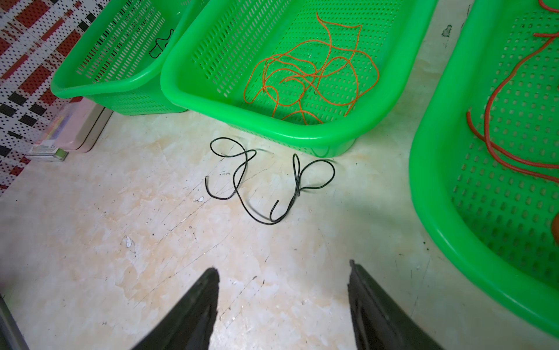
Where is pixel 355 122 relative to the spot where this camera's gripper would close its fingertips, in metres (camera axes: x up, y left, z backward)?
(0.083, -0.051, -0.042)

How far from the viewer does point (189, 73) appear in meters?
0.255

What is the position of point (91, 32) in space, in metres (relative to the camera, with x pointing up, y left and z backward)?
(0.252, 0.368, -0.377)

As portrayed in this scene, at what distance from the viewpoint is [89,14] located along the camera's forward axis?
1.703ft

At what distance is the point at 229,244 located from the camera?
228 millimetres

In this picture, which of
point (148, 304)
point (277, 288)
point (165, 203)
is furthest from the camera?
point (165, 203)

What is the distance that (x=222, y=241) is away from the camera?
23.2 cm

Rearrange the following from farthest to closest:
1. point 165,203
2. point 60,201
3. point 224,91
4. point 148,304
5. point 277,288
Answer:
point 60,201
point 224,91
point 165,203
point 148,304
point 277,288

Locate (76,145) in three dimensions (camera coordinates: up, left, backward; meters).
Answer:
(0.046, 0.389, -0.369)

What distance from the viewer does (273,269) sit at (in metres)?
0.204

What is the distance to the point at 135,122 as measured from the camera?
38.3cm

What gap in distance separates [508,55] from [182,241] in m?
0.431

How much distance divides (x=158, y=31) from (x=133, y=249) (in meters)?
0.491

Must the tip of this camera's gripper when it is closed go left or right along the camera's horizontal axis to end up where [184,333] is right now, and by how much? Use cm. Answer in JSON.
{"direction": "left", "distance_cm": 3.6}

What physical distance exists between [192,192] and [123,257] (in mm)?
120

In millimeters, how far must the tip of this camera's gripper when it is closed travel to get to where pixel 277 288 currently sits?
116

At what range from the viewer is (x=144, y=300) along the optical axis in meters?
0.231

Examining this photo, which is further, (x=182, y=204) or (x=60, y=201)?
(x=60, y=201)

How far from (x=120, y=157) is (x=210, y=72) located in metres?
0.231

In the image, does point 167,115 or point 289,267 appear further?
point 167,115

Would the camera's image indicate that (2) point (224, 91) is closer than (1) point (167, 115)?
Yes

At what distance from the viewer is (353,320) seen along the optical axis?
0.088 m

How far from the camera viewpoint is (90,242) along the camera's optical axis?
0.959ft

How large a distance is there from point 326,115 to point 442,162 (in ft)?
0.524

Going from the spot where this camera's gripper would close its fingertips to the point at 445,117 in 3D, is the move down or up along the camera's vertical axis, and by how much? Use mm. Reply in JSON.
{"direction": "up", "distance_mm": 82}

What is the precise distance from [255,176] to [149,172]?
0.190 m

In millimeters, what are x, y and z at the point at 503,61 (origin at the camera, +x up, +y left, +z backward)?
(115, -246, -215)
